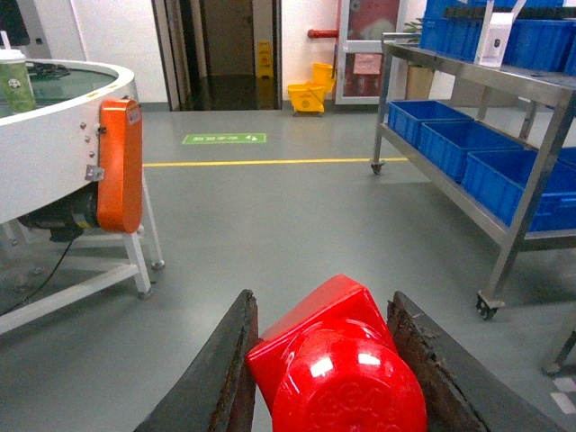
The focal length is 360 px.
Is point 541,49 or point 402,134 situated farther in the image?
point 402,134

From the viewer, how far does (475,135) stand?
1995mm

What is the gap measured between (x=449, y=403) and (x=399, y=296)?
0.088 ft

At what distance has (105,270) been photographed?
1.522m

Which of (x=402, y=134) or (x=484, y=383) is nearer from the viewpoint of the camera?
(x=484, y=383)

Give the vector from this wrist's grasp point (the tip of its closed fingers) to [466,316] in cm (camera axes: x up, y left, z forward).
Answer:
(-35.4, -71.0, 138.8)

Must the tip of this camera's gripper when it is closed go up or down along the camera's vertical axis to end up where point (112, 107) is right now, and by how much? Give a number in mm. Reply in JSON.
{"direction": "up", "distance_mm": 402}

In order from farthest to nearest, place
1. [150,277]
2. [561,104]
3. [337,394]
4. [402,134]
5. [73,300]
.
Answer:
1. [402,134]
2. [150,277]
3. [73,300]
4. [561,104]
5. [337,394]

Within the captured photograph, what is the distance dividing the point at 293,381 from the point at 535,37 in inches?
72.48

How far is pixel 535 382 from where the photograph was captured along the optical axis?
123.3 centimetres

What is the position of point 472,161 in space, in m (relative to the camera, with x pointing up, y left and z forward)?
(0.274, -0.768, 1.541)

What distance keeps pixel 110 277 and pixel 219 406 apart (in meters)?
1.556

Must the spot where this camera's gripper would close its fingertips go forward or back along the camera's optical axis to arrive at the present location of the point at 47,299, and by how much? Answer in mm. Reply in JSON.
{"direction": "forward", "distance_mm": 1209}

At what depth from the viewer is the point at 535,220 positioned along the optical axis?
4.202 feet

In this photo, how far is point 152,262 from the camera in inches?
67.78

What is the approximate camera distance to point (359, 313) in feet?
0.276

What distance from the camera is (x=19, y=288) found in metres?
1.587

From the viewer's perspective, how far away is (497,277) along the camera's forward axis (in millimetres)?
1368

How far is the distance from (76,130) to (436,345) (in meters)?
1.234

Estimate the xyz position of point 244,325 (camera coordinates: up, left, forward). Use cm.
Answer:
(-2.1, 1.0, 7.7)

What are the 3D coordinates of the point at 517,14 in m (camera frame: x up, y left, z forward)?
(0.866, -0.924, 1.471)

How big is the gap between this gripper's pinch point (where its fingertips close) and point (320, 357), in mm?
32

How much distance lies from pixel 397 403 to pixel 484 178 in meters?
1.608

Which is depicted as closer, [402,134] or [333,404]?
[333,404]

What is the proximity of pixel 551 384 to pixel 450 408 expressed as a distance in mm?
1524

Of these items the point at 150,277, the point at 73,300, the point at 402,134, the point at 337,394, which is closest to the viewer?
the point at 337,394

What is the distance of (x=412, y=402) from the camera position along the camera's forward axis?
0.084m
